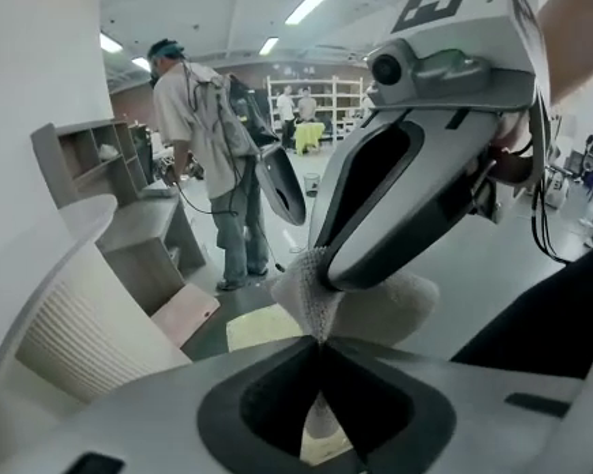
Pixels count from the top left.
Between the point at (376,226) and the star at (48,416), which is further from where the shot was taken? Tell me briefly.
I'd need a view that shows the star, and this one doesn't.

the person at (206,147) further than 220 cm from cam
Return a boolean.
False

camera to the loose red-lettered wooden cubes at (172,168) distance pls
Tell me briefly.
I can't tell, because I don't see any loose red-lettered wooden cubes.

